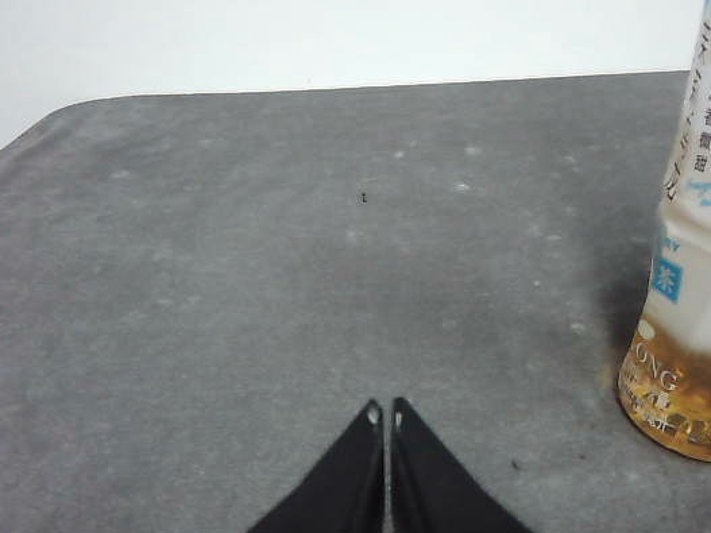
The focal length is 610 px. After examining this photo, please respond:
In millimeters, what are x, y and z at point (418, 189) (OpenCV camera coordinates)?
(49, -59, 469)

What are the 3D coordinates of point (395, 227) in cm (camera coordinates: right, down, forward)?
(2.8, -2.7, 42.2)

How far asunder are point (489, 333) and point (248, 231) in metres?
0.193

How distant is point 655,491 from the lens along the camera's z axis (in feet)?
0.766

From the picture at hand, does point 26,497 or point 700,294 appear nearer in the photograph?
point 700,294

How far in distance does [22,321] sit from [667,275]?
33.6cm

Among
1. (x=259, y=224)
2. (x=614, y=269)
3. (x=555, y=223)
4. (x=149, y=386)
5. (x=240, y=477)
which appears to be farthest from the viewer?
(x=259, y=224)

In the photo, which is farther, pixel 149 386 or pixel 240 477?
pixel 149 386

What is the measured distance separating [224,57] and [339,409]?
507 mm

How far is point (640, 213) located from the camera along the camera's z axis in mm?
414

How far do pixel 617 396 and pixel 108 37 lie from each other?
62.6cm

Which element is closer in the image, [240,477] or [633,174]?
[240,477]

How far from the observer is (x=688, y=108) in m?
0.203

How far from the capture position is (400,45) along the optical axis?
65.9cm

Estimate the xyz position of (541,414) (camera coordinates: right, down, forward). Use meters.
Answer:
(0.083, 0.067, 0.271)

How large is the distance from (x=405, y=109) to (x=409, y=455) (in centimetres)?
56.4

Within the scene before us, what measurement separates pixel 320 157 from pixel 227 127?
0.437 ft

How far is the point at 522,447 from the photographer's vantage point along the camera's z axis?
25.6 centimetres

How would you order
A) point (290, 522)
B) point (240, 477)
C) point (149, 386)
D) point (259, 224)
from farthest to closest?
point (259, 224) → point (149, 386) → point (240, 477) → point (290, 522)

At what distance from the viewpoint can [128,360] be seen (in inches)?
12.76

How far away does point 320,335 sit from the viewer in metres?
0.329

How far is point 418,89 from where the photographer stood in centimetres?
67.7

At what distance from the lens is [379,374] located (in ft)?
0.985
